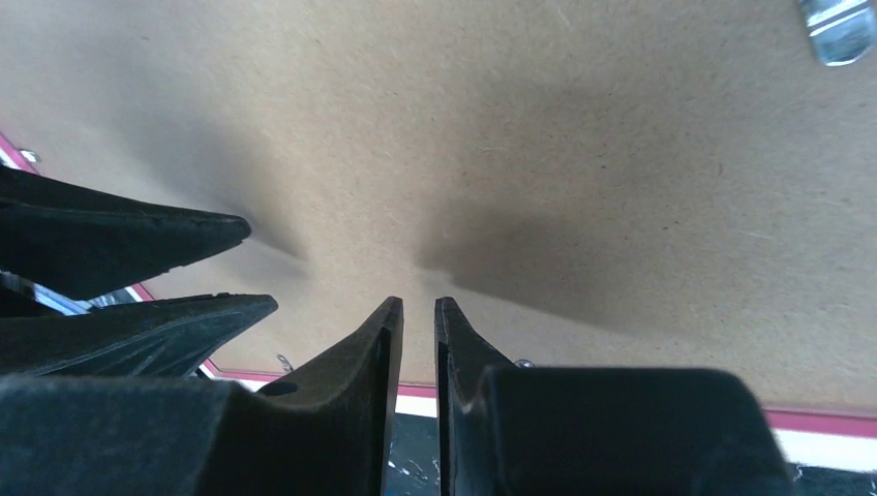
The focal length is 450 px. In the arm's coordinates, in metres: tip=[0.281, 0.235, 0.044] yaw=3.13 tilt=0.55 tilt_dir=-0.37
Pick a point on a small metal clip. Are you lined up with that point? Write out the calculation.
Small metal clip: pixel (842, 23)
Going straight down, the gripper lands at: (441, 274)
Error right in the picture ≈ 0.077 m
Error up in the picture ≈ 0.091 m
Picture right, in the arm's axes = (cos(yaw), sin(yaw)) = (cos(3.13), sin(3.13)) = (-1.000, 0.012)
Picture up, in the arm's axes = (-sin(yaw), cos(yaw)) = (-0.012, -1.000)
Move = error right × picture right + error up × picture up = 0.077 × (-1.000, 0.012) + 0.091 × (-0.012, -1.000) = (-0.078, -0.090) m
New position = tip + move = (0.281, 0.235) + (-0.078, -0.090) = (0.203, 0.145) m
Distance to move = √((-0.078)² + (-0.090)²) = 0.119 m
Lined up (within 0.02 m)? 0.119 ≥ 0.02, so no
